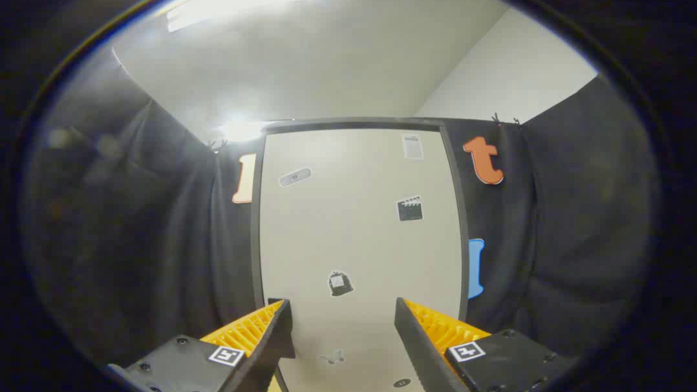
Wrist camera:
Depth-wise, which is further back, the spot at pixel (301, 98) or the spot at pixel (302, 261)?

The spot at pixel (301, 98).

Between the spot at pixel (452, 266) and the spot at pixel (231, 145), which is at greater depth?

The spot at pixel (231, 145).

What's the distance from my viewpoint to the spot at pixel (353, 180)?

0.365 meters.

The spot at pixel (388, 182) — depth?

0.365 meters.

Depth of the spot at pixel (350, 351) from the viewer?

0.268 meters.

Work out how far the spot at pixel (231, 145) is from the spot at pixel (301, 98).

1.342 meters.

